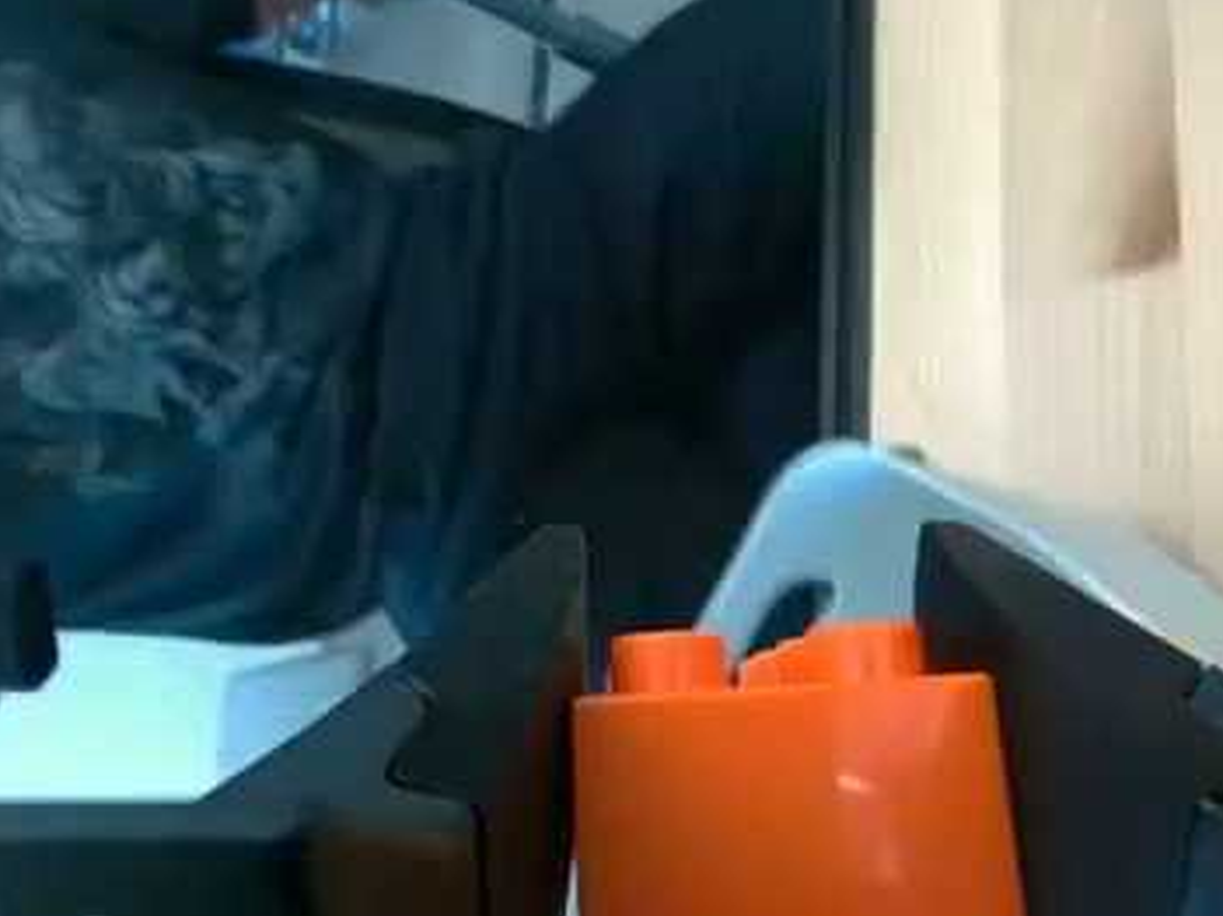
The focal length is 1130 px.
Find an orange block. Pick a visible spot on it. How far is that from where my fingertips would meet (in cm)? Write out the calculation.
Where the fingertips would meet: at (753, 572), depth: about 10.9 cm
Orange block: at (794, 840), depth: about 7.9 cm
Forward = object depth - fingertip depth = 7.9 - 10.9 = -3.0 cm
Right of the fingertips: about 0.0 cm
Down from the fingertips: about 1.4 cm
Total distance = sqrt(forward^2 + right^2 + down^2) = sqrt((-3.0)^2 + 0.0^2 + 1.4^2) = 3.3 cm
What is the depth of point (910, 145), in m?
0.319
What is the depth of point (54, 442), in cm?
56.8
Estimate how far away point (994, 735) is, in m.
0.082
